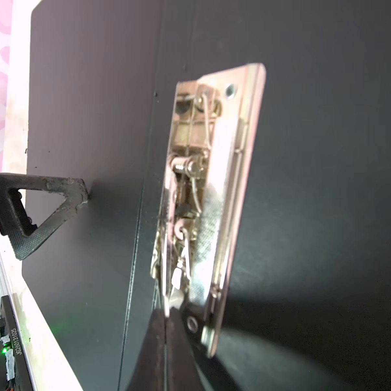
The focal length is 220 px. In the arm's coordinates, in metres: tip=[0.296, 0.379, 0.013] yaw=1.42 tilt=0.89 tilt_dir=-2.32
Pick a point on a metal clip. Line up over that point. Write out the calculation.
Metal clip: pixel (206, 189)
Spot straight below the gripper: (167, 318)
Error right in the picture: about 0.021 m
Error up in the picture: about 0.053 m
Picture right, in the arm's axes = (cos(yaw), sin(yaw)) = (cos(1.42), sin(1.42)) = (0.150, 0.989)
Picture up, in the arm's axes = (-sin(yaw), cos(yaw)) = (-0.989, 0.150)
Move = error right * picture right + error up * picture up = 0.021 * (0.150, 0.989) + 0.053 * (-0.989, 0.150) = (-0.049, 0.029) m
New position = tip + move = (0.296, 0.379) + (-0.049, 0.029) = (0.247, 0.408) m
Distance to move = sqrt((-0.049)^2 + 0.029^2) = 0.057 m
Lined up already (within 0.02 m)? 0.057 >= 0.02, so no
